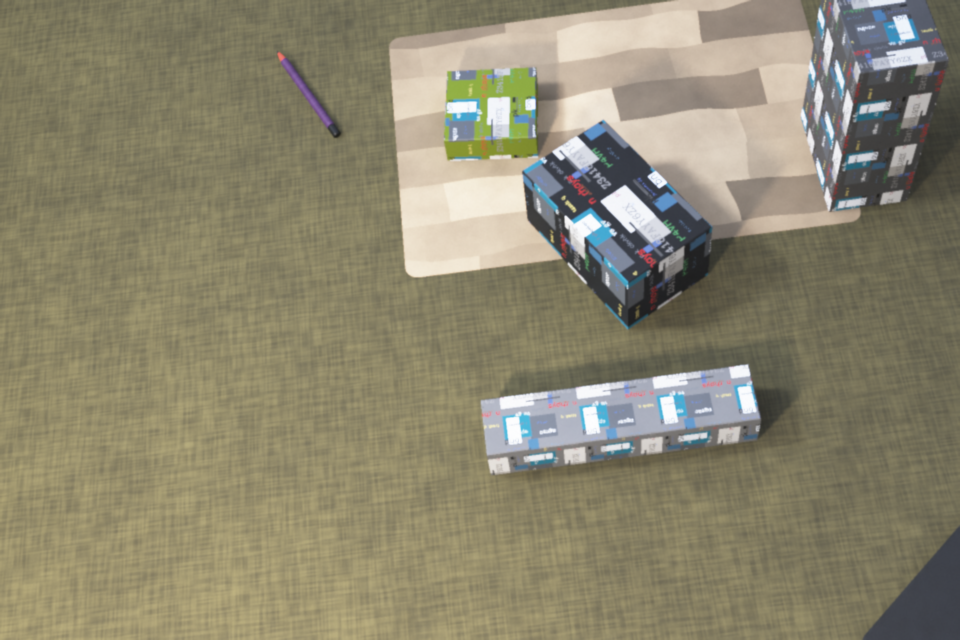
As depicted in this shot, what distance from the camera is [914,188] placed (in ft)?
3.541

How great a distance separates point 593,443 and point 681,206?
19.1 centimetres

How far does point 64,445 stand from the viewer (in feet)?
3.394

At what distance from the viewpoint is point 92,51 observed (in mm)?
1237

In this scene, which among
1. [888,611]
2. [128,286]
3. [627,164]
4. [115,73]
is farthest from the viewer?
[115,73]

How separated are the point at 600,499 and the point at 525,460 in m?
0.060

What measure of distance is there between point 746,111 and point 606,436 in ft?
1.105

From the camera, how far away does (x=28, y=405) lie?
1.055 metres

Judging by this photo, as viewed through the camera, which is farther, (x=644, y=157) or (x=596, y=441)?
(x=644, y=157)

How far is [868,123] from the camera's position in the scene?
3.220ft

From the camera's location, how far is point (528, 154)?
112.5 cm

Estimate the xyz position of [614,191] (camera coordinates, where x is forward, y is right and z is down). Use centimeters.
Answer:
(102.2, 10.1, -9.6)

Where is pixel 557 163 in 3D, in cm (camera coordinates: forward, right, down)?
(104.0, 5.9, -11.9)

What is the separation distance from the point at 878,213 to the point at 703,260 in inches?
6.05

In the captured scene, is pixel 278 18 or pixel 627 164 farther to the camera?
pixel 278 18

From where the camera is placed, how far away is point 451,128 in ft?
3.666

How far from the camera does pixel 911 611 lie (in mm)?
898
